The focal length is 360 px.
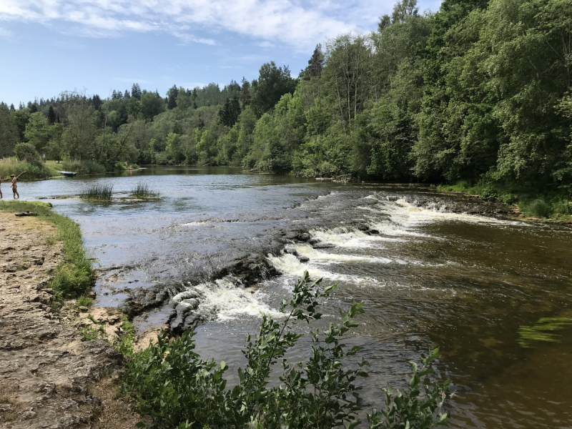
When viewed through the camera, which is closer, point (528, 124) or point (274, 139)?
point (528, 124)

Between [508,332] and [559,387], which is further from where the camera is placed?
[508,332]

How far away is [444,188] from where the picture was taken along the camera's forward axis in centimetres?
3080

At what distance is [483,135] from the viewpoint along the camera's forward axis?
77.6 feet

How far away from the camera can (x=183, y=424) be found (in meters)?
2.75

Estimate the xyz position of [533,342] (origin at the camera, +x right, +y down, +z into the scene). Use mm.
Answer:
(4528, 2346, 6547)

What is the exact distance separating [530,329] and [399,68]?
1530 inches

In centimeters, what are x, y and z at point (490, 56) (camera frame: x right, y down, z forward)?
(1107, -852, 1936)

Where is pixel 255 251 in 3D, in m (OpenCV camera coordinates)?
(-1.01, 1.22, 11.89)

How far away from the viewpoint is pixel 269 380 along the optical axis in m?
5.48

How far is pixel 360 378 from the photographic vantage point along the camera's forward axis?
222 inches

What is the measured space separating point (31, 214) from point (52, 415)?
15.8 m

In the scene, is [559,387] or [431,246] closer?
[559,387]

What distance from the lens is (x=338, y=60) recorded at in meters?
49.3

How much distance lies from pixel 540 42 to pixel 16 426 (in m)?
22.7

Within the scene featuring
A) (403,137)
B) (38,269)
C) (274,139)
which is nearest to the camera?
(38,269)

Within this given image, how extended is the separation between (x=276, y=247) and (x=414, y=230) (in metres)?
7.93

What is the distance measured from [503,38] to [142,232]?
20355 millimetres

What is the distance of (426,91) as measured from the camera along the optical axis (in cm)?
3192

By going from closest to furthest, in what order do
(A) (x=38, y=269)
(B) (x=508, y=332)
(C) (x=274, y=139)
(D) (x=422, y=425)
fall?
(D) (x=422, y=425), (B) (x=508, y=332), (A) (x=38, y=269), (C) (x=274, y=139)

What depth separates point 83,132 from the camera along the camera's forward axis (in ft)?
188

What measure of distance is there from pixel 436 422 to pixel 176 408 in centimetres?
219

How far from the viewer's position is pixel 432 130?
95.5ft
